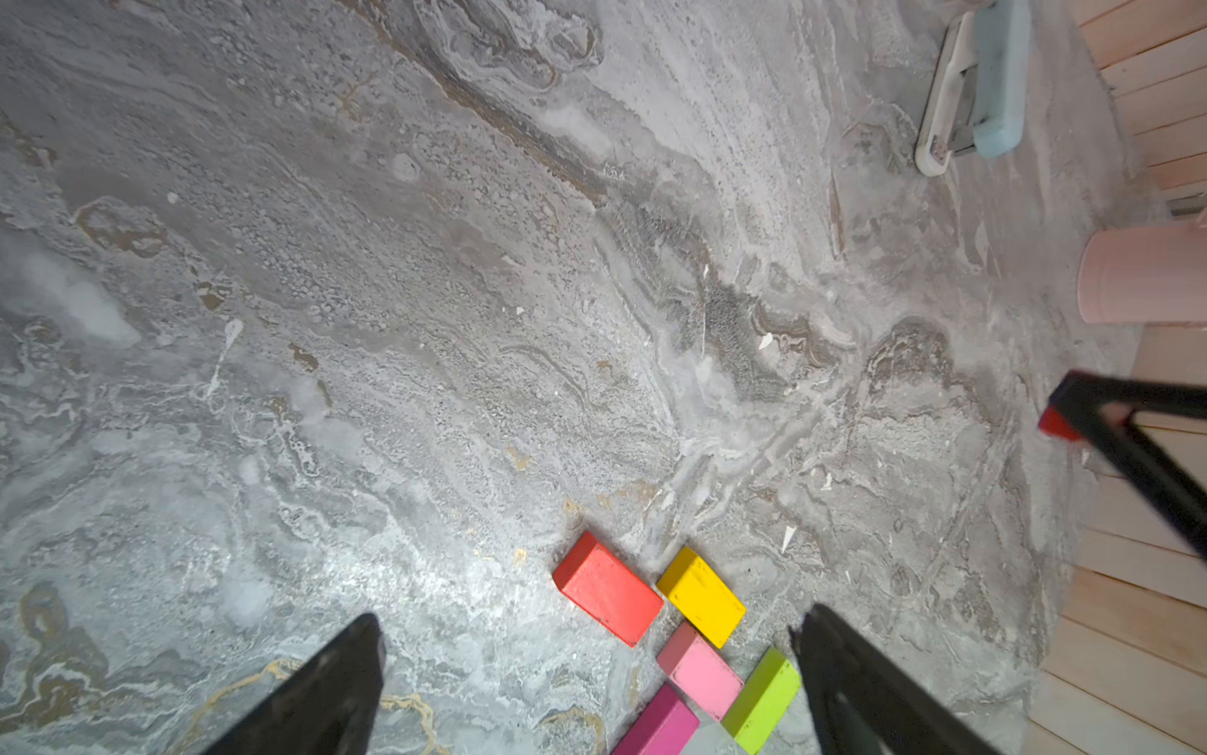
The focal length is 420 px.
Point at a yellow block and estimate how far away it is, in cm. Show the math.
Location: (693, 588)
Opposite edges: (684, 615), (720, 579)
Apparent size = √((720 - 684)² + (615 - 579)²) = 51 px
Real size ≈ 2.9 cm
Distance = focal length × real size / apparent size = 420 × 2.9 / 51 = 23.9 cm
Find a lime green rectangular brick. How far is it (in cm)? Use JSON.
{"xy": [773, 685], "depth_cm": 28.3}
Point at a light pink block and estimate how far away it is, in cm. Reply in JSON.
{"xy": [701, 674], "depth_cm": 25.5}
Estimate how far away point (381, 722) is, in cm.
19.2
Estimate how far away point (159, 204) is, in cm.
14.3
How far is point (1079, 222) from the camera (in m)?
0.419
